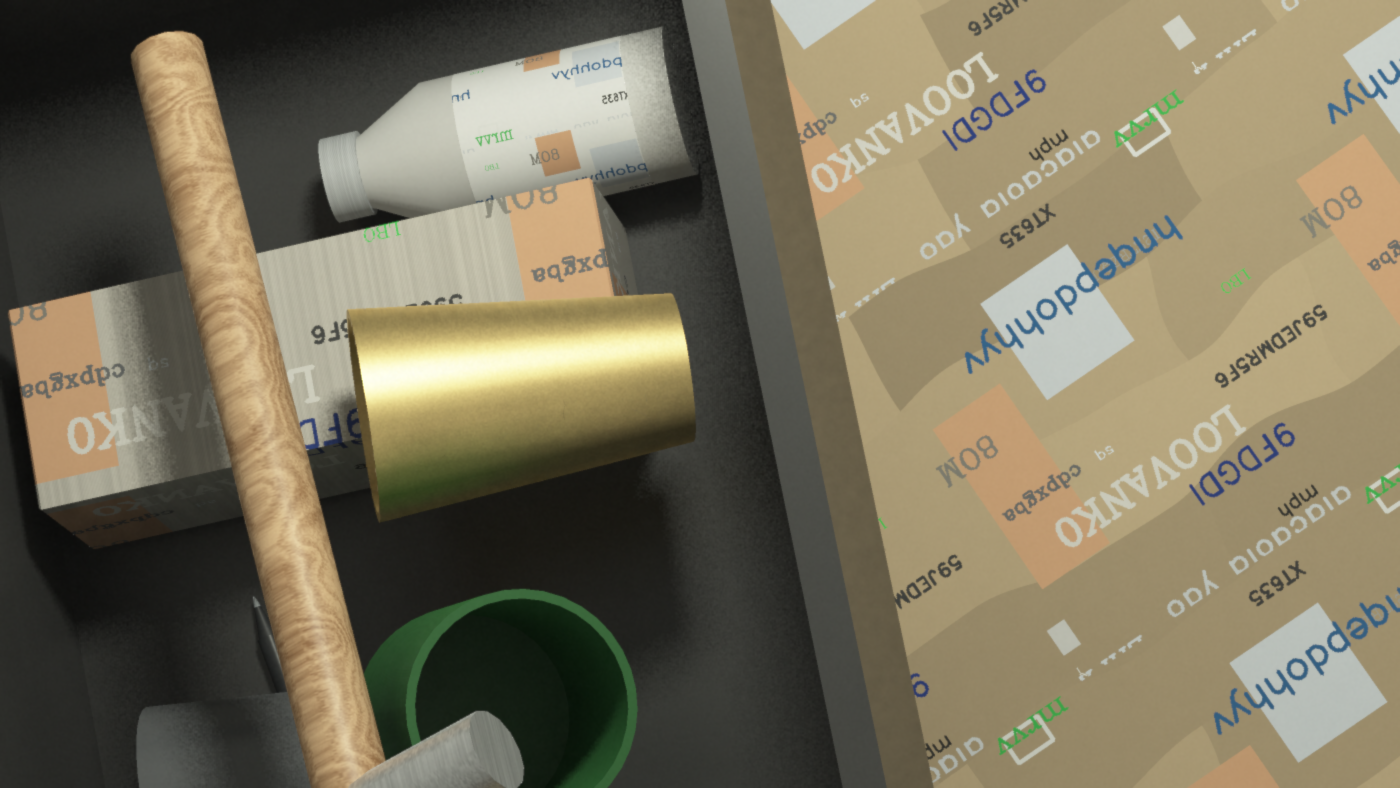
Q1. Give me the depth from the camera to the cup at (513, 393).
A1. roughly 1.83 meters

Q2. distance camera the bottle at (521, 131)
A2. roughly 1.93 meters

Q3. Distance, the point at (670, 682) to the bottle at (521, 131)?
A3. roughly 0.20 meters

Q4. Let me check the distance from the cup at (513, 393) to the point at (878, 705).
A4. roughly 0.16 meters

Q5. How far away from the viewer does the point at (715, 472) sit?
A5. roughly 1.96 meters

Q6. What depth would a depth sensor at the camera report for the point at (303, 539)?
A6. roughly 1.79 meters

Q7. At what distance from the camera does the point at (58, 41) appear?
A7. roughly 2.01 meters

